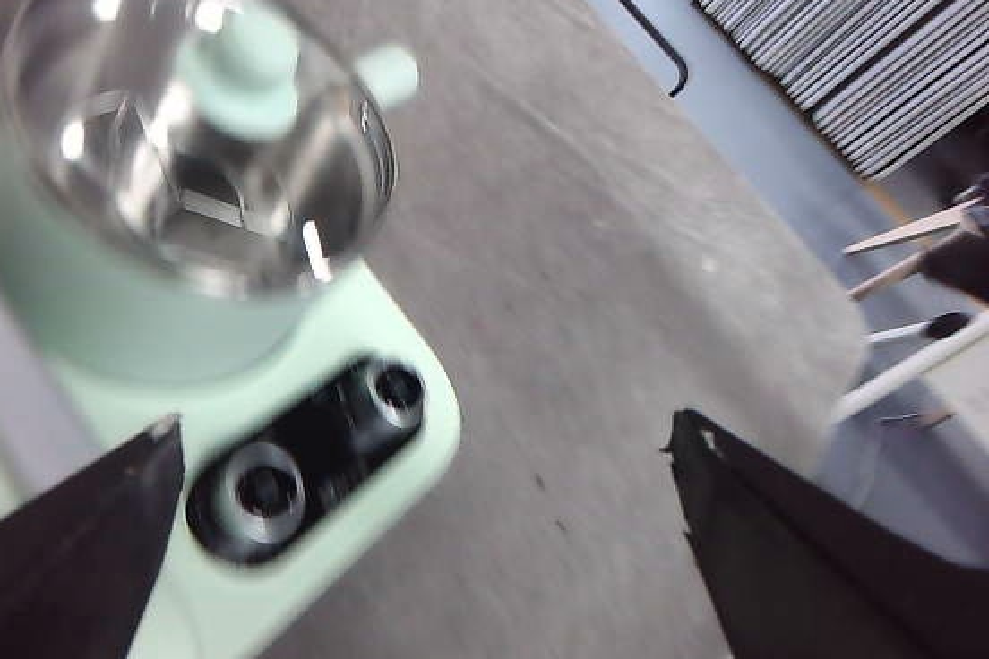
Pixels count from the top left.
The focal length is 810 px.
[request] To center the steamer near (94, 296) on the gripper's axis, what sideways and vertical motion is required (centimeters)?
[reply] left: 12.2 cm / down: 5.0 cm
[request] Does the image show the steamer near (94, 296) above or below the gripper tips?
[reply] above
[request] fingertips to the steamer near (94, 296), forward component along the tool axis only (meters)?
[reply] around 0.164 m
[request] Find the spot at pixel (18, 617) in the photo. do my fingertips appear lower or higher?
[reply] higher
